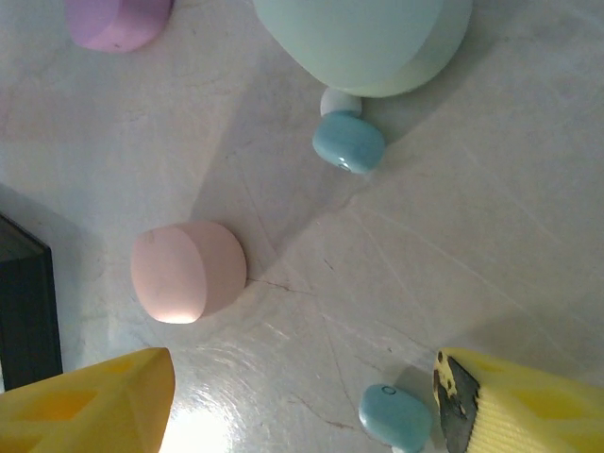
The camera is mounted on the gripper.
distance camera to the spot at column 193, row 270 (centimeters) = 13.8
the spot at column 333, row 336 depth estimate (centimeters) = 13.2
the spot at column 122, row 343 depth (centimeters) = 24.9
camera depth of the spot at column 488, row 344 (centimeters) = 9.9
the spot at column 233, row 438 observed depth (centimeters) = 18.3
Euclidean the spot at column 233, row 438–the spot at column 193, row 270 (centimeters) = 10.0
